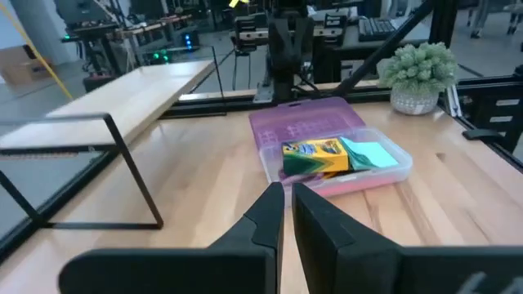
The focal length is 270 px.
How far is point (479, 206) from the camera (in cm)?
33.7
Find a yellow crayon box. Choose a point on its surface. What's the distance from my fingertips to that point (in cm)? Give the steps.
Where the fingertips would meet: pixel (288, 195), depth ≈ 11.0 cm
Yellow crayon box: pixel (313, 156), depth ≈ 39.8 cm
Forward = object depth - fingertip depth = 39.8 - 11.0 = 28.8 cm
Right of the fingertips ≈ 6.4 cm
Down from the fingertips ≈ -0.9 cm
Straight-line distance = √(forward² + right² + down²) = √(28.8² + 6.4² + (-0.9)²) = 29.5 cm
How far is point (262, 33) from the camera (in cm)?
44.1
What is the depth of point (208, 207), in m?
0.40
